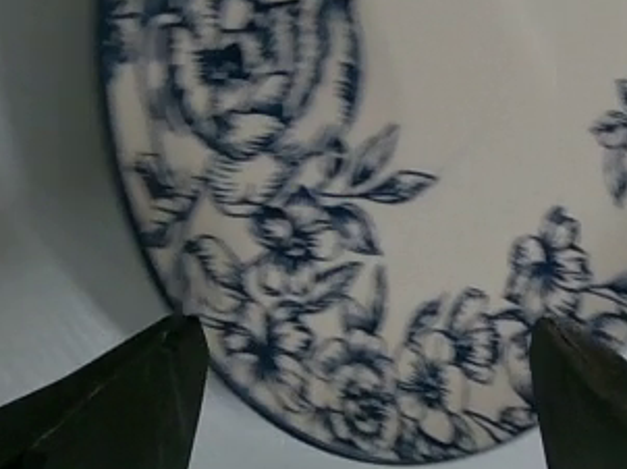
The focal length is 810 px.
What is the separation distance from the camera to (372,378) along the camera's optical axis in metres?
0.210

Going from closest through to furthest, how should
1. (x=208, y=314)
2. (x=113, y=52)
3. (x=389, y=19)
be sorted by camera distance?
(x=113, y=52), (x=208, y=314), (x=389, y=19)

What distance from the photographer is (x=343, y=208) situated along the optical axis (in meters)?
0.200

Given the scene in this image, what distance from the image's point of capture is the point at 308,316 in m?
0.198

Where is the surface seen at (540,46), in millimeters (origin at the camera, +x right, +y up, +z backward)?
(66, 54, -229)

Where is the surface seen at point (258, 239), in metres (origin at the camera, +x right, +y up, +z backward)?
(-0.012, -0.001, -0.187)

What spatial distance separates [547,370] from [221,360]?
0.238ft

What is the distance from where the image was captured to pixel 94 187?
0.560 feet

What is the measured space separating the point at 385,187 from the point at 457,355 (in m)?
0.056

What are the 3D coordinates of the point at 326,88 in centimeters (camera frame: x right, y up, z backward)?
(0.3, 3.4, -19.1)

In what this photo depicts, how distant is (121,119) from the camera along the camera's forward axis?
0.521ft

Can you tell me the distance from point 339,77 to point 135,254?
0.203 ft

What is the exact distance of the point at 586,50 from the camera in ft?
0.785

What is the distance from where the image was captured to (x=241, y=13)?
174mm

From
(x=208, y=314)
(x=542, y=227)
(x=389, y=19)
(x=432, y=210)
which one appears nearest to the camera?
(x=208, y=314)

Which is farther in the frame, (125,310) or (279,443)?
(279,443)

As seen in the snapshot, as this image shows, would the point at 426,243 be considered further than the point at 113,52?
Yes

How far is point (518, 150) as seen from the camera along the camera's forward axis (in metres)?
0.232

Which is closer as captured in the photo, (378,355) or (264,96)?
(264,96)

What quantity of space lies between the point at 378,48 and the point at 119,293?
0.274ft

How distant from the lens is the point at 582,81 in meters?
0.242

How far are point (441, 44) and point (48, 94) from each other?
9.8cm

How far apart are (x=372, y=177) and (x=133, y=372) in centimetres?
10.2
